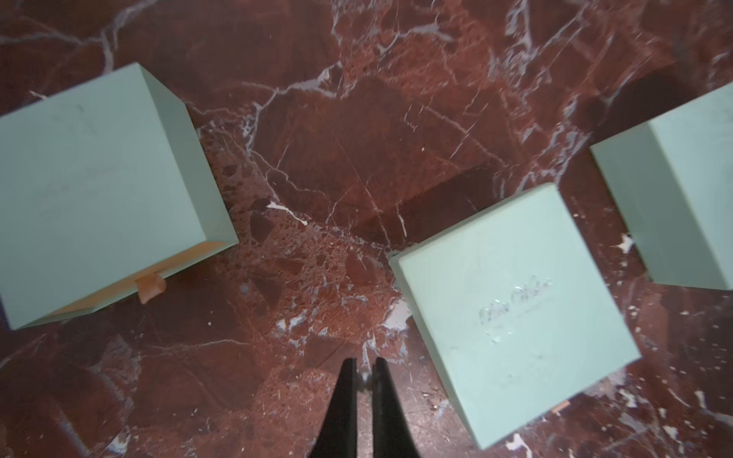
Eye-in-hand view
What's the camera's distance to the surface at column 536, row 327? 126 millimetres
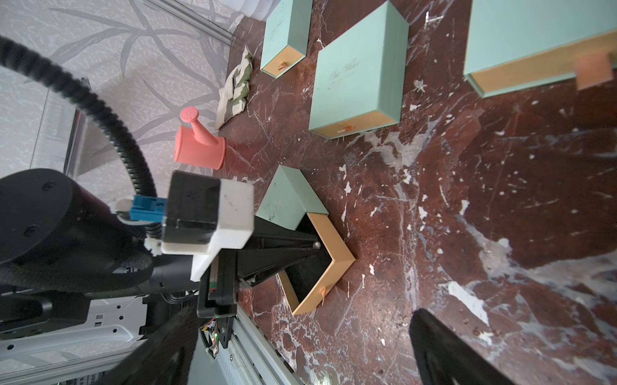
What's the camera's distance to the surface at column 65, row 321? 174 millimetres
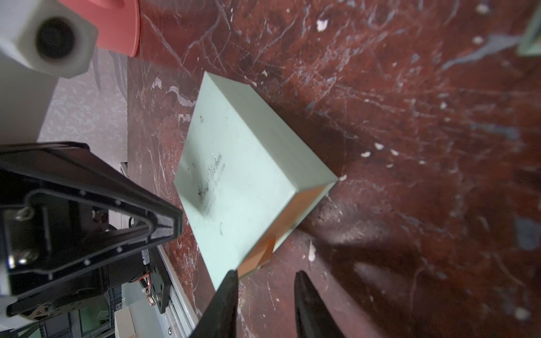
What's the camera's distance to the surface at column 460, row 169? 65 millimetres
